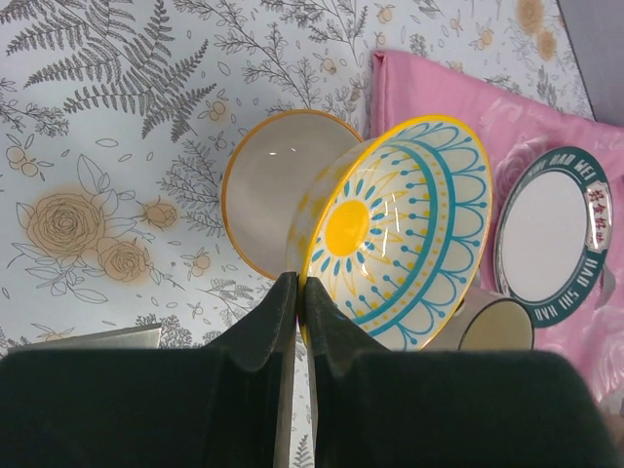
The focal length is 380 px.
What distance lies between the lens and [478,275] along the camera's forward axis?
38.4cm

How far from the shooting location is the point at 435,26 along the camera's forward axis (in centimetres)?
33.0

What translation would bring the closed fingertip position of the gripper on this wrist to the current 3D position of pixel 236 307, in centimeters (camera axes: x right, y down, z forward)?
(-5.1, 3.6, 14.4)

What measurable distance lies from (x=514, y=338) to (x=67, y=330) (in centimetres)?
33.8

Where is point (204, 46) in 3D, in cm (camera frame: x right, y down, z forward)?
(-6.7, -12.8, 25.4)

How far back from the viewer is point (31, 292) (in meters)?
0.235

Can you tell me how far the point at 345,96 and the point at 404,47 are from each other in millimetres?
72

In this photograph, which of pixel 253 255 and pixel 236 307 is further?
pixel 236 307

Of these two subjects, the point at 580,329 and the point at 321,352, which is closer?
the point at 321,352

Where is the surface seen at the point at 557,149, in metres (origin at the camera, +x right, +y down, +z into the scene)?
(0.257, -0.089, 0.385)

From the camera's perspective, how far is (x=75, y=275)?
0.244m

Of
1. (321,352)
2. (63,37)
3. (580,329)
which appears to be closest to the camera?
(321,352)

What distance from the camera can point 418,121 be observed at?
0.153 m

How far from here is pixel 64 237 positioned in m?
0.238

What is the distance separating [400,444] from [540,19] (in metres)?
0.484

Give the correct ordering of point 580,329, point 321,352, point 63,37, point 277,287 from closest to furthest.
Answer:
point 321,352 → point 277,287 → point 63,37 → point 580,329

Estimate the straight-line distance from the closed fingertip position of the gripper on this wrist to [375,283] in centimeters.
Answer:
7.8

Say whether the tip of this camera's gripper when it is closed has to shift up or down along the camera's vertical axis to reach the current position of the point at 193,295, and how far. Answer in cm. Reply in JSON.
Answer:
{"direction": "down", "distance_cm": 2.4}

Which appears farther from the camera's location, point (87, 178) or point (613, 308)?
point (613, 308)

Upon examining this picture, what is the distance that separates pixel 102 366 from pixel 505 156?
0.422 meters

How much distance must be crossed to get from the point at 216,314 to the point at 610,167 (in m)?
0.478

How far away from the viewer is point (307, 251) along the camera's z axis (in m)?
0.135

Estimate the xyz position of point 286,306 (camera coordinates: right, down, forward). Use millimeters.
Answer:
(-5, 19, 107)

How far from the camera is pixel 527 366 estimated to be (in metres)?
0.033

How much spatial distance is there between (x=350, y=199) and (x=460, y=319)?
0.149m

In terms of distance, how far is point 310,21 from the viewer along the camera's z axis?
0.282m

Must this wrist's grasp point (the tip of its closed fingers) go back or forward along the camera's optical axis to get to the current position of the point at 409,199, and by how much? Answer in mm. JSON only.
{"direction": "forward", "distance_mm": 58}
